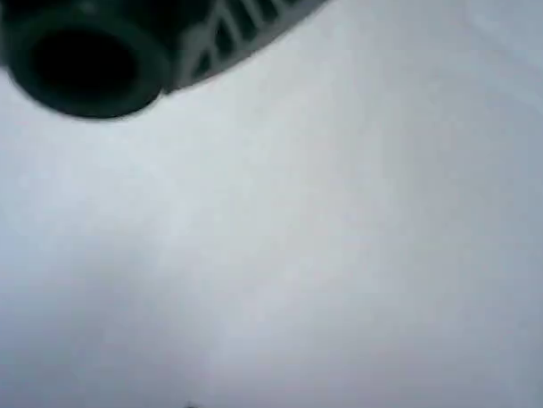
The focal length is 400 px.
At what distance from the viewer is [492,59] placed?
14.5cm

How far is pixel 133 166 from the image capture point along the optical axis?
17.6 centimetres

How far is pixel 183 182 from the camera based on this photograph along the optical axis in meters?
0.179

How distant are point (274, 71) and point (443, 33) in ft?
0.198

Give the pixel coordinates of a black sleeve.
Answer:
(84,69)

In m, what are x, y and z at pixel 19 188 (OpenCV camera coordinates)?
(-0.116, -0.007, 0.185)

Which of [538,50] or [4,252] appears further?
[4,252]

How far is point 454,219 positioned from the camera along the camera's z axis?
180 millimetres

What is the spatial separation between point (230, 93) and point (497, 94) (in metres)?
0.100

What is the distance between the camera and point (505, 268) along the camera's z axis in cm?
19.2

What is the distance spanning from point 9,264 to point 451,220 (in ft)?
0.715

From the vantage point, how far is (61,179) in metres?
0.181

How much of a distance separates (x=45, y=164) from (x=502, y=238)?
0.206 metres

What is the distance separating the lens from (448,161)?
0.545ft

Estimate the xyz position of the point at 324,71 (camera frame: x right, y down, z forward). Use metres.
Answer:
(0.020, -0.049, 0.151)

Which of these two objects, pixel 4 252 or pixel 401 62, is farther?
pixel 4 252

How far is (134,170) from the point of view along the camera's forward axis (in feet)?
0.581
